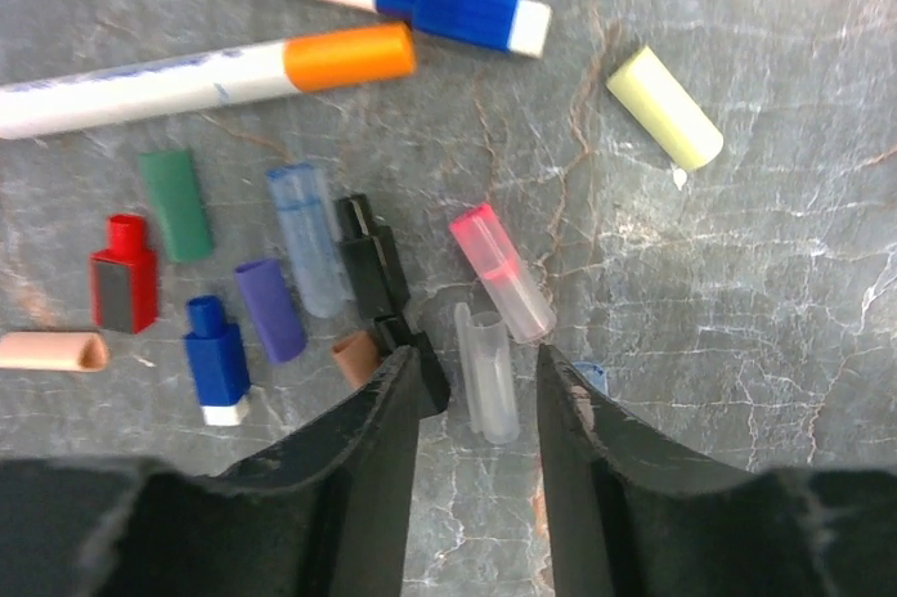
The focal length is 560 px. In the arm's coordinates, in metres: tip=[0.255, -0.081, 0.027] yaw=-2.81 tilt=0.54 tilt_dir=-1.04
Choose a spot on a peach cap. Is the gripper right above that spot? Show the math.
Peach cap: at (50, 351)
Spot straight below the gripper: (485, 331)
Gap right in the picture ≈ -0.136 m
Gap up in the picture ≈ -0.007 m
Picture right, in the arm's axes = (cos(yaw), sin(yaw)) = (cos(-2.81), sin(-2.81)) = (-0.946, -0.326)
Picture up, in the arm's axes = (-sin(yaw), cos(yaw)) = (0.326, -0.946)
Move = gap right * picture right + gap up * picture up = -0.136 * (-0.946, -0.326) + (-0.007) * (0.326, -0.946) = (0.126, 0.051) m
New position = tip + move = (0.255, -0.081) + (0.126, 0.051) = (0.381, -0.030) m
Length of the move = sqrt(0.126^2 + 0.051^2) = 0.136 m
Lined up (within 0.02 m)? 0.136 >= 0.02, so no
